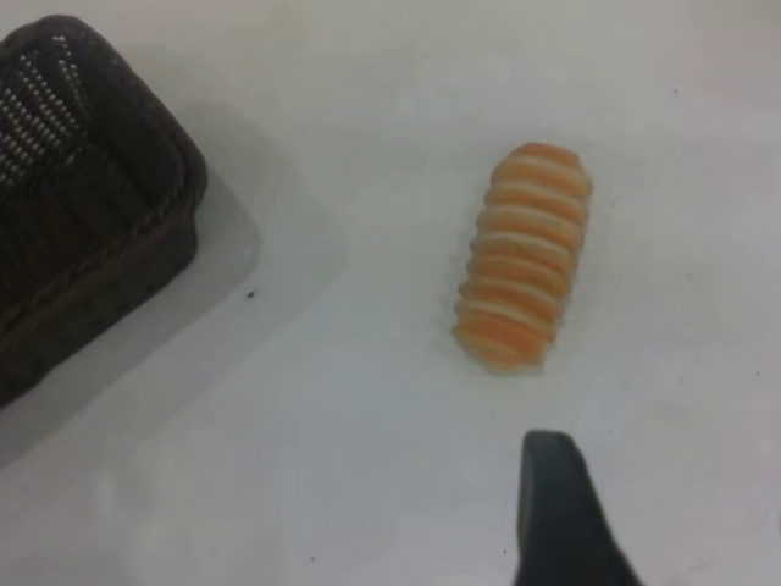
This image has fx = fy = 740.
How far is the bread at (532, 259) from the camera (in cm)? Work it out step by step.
True span ~ 6.3 cm
Edge pixels: (470, 244), (576, 271)
Span in pixels = sqrt((576 - 470)**2 + (271 - 244)**2) = 109 px
Depth = focal length * true span / span in pixels = 740 * 6.3 / 109 = 42.8 cm
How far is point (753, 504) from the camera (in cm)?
38.6
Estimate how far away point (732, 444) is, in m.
0.40
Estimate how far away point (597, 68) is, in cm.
51.6
